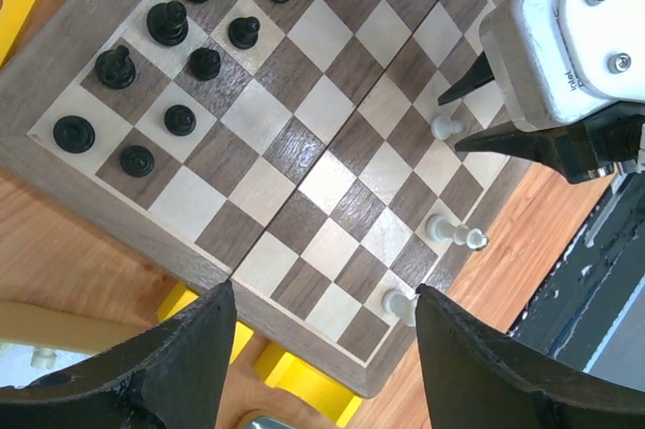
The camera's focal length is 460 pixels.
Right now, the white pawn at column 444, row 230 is 18 centimeters from the gripper tips.
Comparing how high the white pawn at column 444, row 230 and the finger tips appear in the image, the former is higher.
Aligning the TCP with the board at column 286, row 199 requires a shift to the left.
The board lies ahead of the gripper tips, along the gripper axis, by 11 centimeters.
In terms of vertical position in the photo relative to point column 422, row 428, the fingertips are further up.
